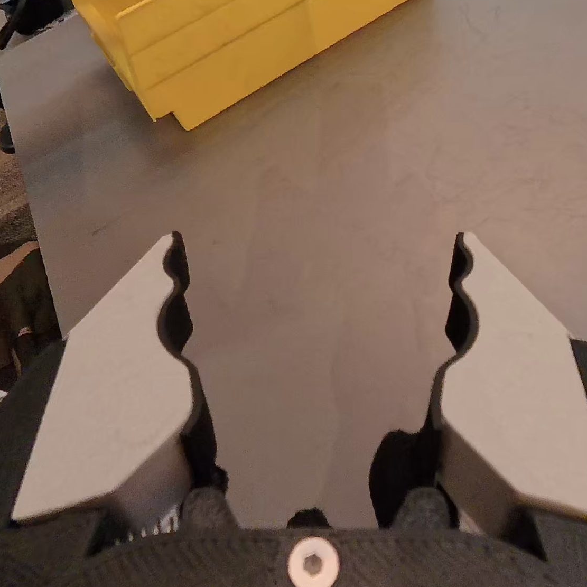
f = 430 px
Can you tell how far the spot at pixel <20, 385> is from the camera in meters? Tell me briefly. Maybe 0.081 m.
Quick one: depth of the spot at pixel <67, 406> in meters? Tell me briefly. It's about 0.076 m away.
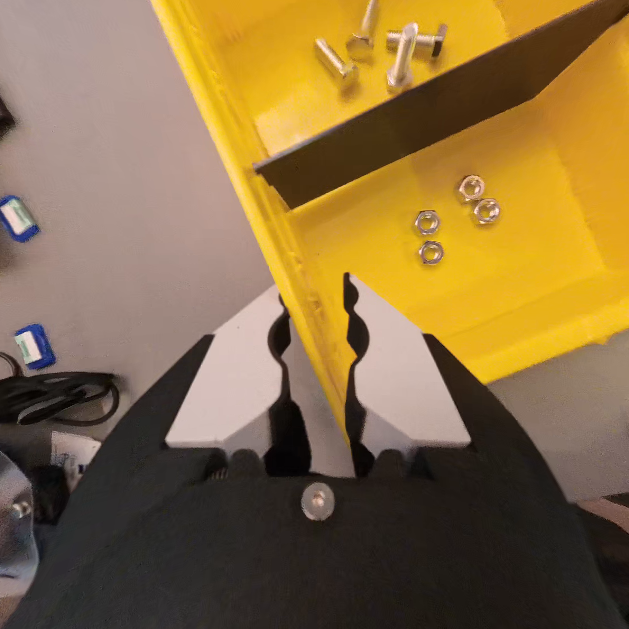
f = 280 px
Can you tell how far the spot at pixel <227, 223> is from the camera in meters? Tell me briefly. Maybe 0.220 m.
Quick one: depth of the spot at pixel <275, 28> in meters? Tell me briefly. It's about 0.193 m away.
